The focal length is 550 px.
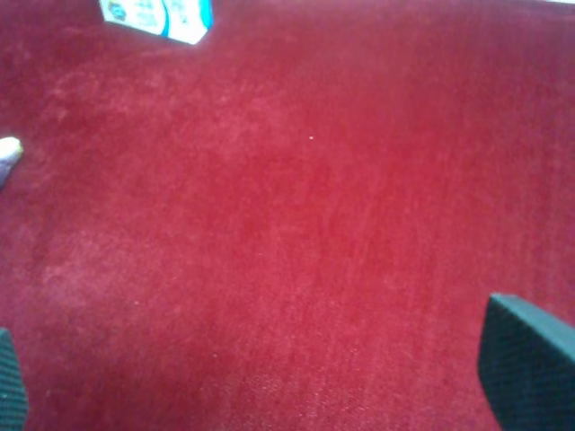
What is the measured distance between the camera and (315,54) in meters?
0.552

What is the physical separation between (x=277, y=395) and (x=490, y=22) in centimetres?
44.6

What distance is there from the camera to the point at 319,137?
1.588 feet

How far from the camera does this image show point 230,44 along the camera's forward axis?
0.561 meters

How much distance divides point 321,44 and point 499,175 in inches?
8.88

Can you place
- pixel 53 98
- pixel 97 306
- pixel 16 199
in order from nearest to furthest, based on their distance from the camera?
pixel 97 306, pixel 16 199, pixel 53 98

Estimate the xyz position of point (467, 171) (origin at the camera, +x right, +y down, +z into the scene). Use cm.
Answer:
(14.5, -4.7, 46.0)

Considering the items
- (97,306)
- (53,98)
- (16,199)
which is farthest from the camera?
(53,98)

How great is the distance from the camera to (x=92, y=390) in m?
0.361

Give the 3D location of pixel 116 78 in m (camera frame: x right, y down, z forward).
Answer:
(-0.169, -0.142, 0.532)

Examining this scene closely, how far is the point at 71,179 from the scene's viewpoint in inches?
18.06

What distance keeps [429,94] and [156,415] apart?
36.2cm

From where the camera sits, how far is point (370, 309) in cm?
39.0

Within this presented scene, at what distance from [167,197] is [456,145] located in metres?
0.249

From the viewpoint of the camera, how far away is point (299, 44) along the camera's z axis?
56.1 cm

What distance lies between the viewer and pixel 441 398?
1.167 feet

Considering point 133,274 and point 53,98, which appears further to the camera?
point 53,98

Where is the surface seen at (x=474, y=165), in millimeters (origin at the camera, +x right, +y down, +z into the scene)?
(152, -51, 464)

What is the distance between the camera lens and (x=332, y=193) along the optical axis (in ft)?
1.471

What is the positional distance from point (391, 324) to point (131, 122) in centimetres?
29.0

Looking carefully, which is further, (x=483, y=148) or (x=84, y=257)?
(x=483, y=148)

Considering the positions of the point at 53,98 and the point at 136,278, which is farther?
the point at 53,98

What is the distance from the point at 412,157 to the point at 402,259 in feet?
0.337
